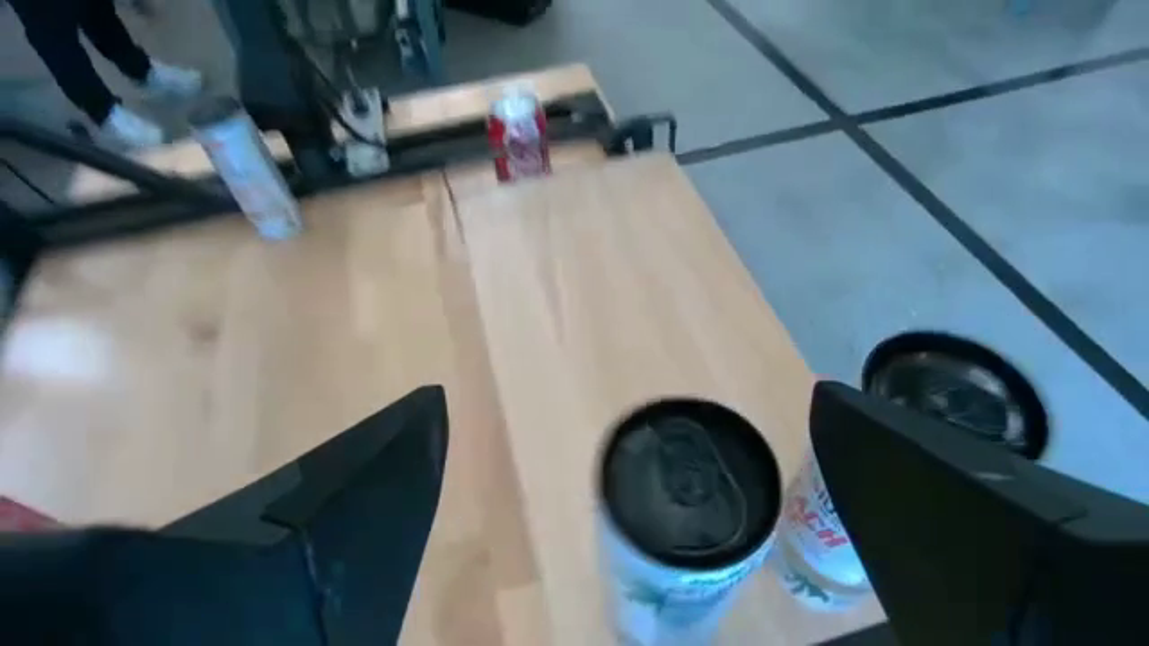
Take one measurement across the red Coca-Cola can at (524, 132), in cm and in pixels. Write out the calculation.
True span ≈ 6.3 cm
Endpoints: (489, 139), (547, 128)
Span in pixels = √((547 − 489)² + (139 − 128)²) = 59 px
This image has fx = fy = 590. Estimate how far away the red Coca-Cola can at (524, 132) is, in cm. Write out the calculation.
Depth = focal length × true span ÷ span in pixels = 590 × 6.3 ÷ 59 = 63.0 cm
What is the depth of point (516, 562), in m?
0.45
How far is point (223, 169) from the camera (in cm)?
61.2
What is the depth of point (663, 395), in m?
0.36
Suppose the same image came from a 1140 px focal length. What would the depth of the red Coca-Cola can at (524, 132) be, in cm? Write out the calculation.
Depth = focal length × true span ÷ span in pixels = 1140 × 6.3 ÷ 59 = 121.7 cm
